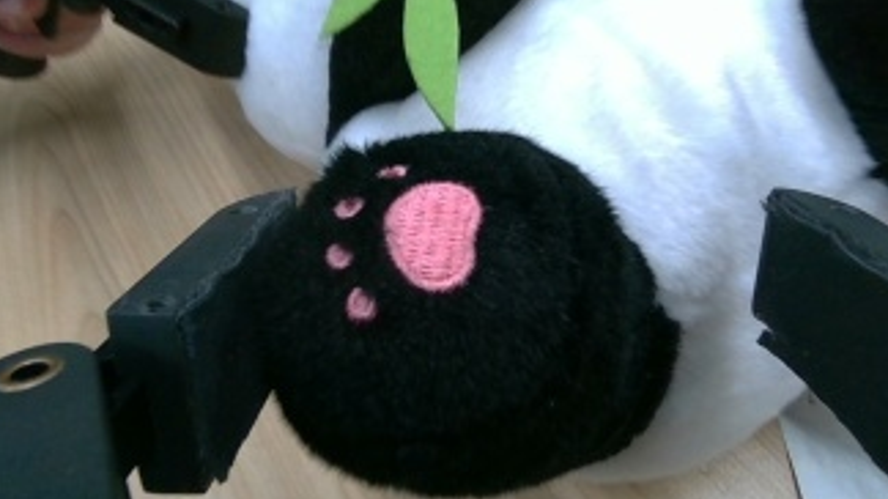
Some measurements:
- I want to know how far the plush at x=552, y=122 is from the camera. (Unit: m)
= 0.107
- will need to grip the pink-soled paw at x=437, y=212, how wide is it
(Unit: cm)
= 1.1
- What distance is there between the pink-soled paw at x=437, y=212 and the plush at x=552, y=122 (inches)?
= 1.5
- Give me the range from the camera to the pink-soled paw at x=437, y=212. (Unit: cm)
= 7.7
